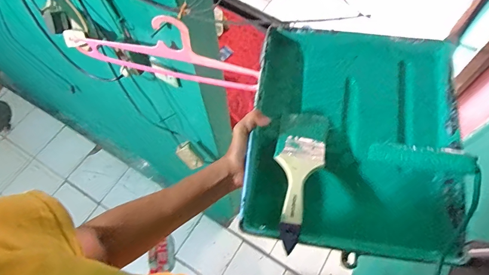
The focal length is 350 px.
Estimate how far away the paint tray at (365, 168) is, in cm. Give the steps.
Opposite edges: (246, 156), (477, 158)
Physical size parallel to the image plane ≈ 34.7 cm
Size in pixels = √((477 - 246)² + (158 - 156)²) = 231 px
Distance from the camera = focal length × physical size / size in pixels = 350 × 34.7 / 231 = 52.6 cm
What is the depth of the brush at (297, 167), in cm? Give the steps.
Opposite edges: (303, 113), (288, 255)
Physical size parallel to the image plane ≈ 20.2 cm
Size in pixels = √((303 - 288)² + (255 - 113)²) = 143 px
Distance from the camera = focal length × physical size / size in pixels = 350 × 20.2 / 143 = 49.4 cm
